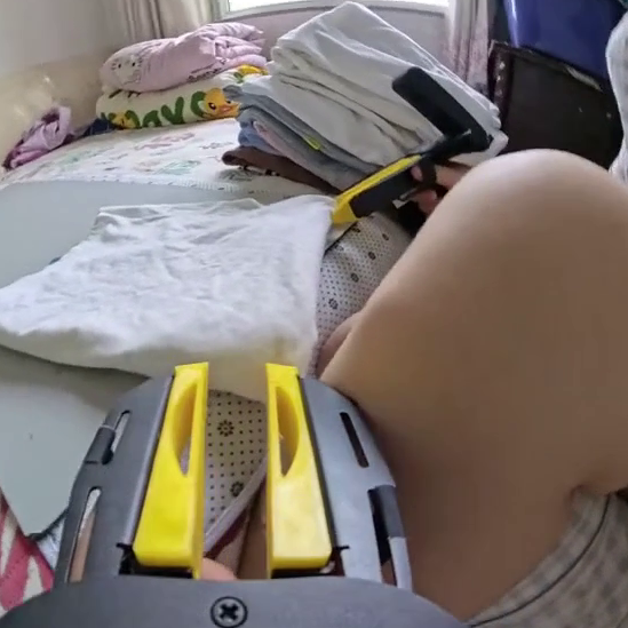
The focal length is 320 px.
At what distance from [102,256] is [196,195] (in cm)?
22.9

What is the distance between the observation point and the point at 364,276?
358mm

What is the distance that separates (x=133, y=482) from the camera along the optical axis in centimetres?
6.1

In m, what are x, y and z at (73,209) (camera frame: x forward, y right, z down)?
(0.510, -0.464, -0.230)

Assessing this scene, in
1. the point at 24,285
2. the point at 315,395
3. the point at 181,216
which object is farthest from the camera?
the point at 181,216

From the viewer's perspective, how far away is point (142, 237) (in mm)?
349

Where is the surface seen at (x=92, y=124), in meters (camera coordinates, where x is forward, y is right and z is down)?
(1.485, -1.262, -1.241)

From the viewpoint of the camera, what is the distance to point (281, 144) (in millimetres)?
550

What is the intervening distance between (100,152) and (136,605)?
4.731ft

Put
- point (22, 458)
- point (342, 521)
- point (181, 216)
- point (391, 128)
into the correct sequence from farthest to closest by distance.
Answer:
point (391, 128)
point (181, 216)
point (22, 458)
point (342, 521)

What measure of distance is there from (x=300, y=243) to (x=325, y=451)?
9.90 inches

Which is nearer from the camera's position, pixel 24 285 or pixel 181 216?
pixel 24 285

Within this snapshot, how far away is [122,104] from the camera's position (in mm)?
1336

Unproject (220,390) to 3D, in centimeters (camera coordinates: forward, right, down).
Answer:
(21.7, -6.6, 5.4)

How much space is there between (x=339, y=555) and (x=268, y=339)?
0.168m

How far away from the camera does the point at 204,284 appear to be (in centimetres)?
27.8

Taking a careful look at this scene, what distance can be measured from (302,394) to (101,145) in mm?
1597

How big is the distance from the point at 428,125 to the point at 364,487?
507mm

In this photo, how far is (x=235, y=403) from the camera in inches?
8.48

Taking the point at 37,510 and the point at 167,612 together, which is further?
the point at 37,510

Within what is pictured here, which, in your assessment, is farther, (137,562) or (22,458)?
(22,458)

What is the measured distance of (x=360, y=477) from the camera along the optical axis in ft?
0.250

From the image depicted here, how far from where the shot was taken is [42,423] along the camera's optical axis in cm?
17.1
